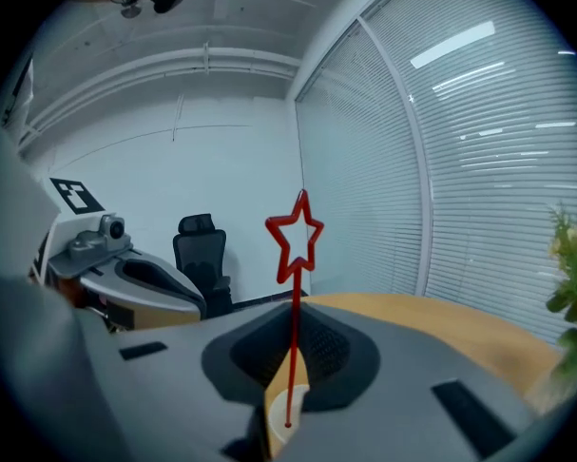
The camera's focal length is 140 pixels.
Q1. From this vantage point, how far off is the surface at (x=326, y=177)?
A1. 3.5ft.

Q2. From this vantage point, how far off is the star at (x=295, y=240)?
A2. 4.9ft.

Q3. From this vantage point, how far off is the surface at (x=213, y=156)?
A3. 4.3ft.

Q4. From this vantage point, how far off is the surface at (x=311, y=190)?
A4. 4.2ft.

